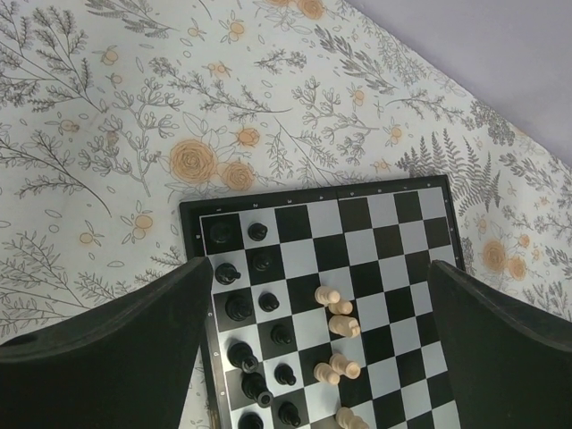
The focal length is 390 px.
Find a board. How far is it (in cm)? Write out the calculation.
Location: (357, 236)
Opposite edges: (316, 189), (339, 407)
Size in pixels = sqrt((339 - 316)**2 + (407 - 189)**2) = 219 px
True size ~ 19.8 cm
Distance = focal length * true size / size in pixels = 390 * 19.8 / 219 = 35.3 cm
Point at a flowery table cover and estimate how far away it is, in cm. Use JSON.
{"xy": [137, 105], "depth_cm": 32.0}
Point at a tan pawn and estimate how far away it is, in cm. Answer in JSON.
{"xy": [348, 368], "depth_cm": 31.8}
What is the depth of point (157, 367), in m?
0.10
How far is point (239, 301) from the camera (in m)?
0.31
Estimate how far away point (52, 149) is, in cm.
29.1
